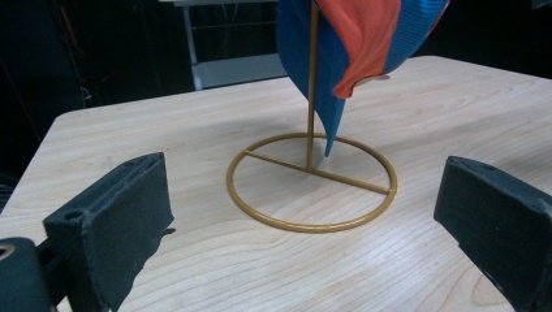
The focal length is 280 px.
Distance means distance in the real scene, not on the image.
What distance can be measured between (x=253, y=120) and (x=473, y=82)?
414mm

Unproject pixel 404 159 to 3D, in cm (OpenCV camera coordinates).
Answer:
(13.3, 0.3, 29.3)

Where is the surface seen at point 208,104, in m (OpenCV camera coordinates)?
(-0.108, -0.083, 0.453)

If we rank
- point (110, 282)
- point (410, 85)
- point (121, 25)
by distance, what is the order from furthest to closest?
point (121, 25), point (410, 85), point (110, 282)

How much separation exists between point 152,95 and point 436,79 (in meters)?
1.486

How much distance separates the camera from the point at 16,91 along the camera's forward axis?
100.5cm

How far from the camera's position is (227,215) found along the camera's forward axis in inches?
9.02

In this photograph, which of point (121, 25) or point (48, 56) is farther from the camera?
point (121, 25)

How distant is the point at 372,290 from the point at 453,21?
1560 mm

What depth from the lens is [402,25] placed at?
0.182 metres

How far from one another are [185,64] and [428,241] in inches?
67.46

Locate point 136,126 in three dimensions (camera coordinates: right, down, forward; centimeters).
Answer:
(-19.3, -4.1, 38.8)

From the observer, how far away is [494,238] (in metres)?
0.069

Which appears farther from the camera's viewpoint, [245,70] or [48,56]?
[245,70]

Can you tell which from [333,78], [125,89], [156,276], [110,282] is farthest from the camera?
[125,89]

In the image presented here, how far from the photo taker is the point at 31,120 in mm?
1112

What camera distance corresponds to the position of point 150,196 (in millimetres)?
79

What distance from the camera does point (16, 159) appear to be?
1085 mm

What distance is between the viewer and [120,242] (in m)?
0.066

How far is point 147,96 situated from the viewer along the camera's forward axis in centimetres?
162.6

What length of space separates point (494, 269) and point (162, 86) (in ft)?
5.795

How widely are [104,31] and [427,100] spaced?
1.679 meters

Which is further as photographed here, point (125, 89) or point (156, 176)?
point (125, 89)
